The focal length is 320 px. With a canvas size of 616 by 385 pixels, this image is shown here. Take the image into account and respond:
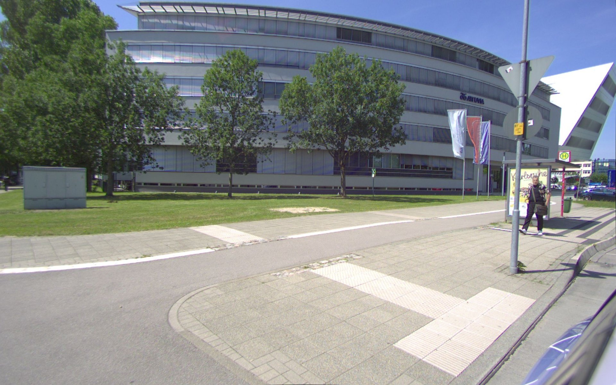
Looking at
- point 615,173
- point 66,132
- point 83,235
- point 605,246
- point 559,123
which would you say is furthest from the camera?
point 559,123

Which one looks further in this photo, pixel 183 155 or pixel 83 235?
pixel 183 155

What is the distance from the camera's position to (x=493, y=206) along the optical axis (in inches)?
747

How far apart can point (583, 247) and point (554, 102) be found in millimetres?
64425

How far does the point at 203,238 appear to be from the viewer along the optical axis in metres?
7.36

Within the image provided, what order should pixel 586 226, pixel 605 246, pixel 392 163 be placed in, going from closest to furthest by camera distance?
pixel 605 246 → pixel 586 226 → pixel 392 163

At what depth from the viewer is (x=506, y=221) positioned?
12.1 m

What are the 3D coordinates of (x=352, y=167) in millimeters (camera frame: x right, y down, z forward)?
(5403, -2272, 35555)

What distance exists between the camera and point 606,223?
12.9m

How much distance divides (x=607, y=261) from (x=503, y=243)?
1.96m

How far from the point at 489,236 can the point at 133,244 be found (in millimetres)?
8706

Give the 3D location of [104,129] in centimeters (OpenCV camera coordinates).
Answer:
(-1364, -392, 2181)

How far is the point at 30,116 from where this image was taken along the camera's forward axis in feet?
69.3

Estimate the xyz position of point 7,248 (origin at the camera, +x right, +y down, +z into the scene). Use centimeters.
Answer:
(-573, 110, 616)

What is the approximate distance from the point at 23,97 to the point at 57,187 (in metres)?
12.4

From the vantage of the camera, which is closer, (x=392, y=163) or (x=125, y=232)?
(x=125, y=232)

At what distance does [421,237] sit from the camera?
8.22 m

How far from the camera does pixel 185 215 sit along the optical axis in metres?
10.9

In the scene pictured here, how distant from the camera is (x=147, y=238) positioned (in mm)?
7298

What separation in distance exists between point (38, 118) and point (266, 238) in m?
20.1

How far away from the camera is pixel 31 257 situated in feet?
18.2

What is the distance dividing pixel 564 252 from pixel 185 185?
32152mm

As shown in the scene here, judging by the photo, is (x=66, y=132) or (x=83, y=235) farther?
(x=66, y=132)
